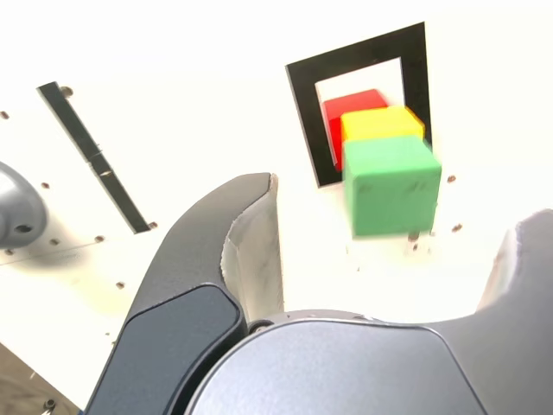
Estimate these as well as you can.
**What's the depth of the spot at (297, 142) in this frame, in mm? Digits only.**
276

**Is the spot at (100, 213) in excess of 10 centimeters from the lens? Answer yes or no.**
yes

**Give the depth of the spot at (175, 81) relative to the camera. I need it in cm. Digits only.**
25.4

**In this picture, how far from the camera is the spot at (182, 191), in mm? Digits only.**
308

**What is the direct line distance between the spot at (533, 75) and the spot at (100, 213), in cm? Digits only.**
37.8

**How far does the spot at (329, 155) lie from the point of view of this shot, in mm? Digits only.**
281

